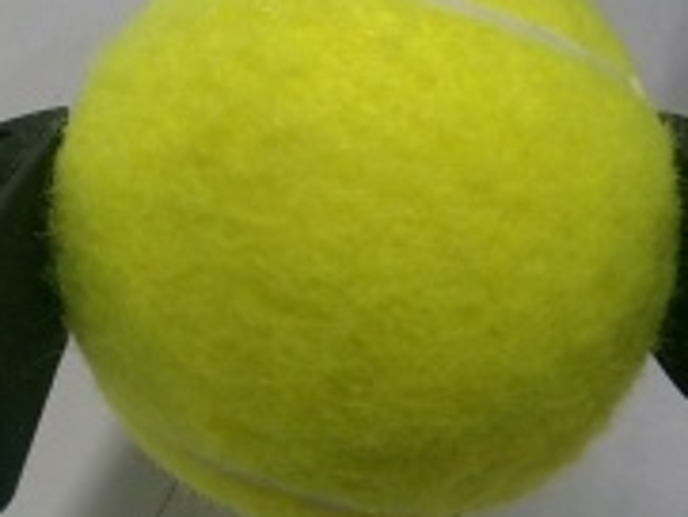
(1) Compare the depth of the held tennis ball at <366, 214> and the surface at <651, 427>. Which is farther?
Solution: surface at <651, 427>
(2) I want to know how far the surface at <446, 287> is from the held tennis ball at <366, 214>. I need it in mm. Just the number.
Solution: 9
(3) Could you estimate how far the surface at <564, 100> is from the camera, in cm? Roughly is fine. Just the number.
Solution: 7
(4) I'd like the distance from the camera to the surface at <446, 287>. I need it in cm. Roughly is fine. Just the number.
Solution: 7
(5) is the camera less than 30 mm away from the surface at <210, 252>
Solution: no
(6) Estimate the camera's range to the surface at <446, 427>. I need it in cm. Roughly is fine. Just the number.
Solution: 7
